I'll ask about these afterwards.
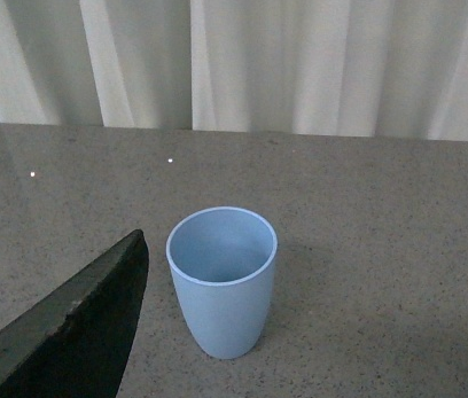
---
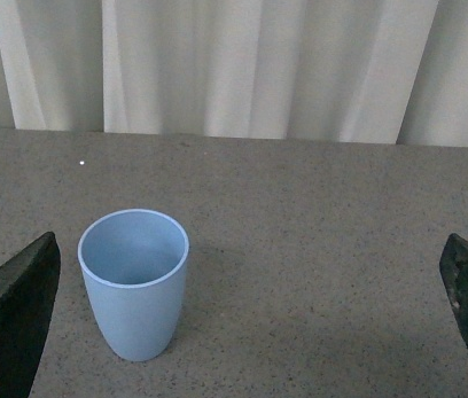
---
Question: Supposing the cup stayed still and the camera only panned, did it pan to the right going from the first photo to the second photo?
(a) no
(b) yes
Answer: b

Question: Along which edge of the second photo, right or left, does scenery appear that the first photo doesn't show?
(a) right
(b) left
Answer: a

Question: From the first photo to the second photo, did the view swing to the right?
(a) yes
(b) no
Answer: a

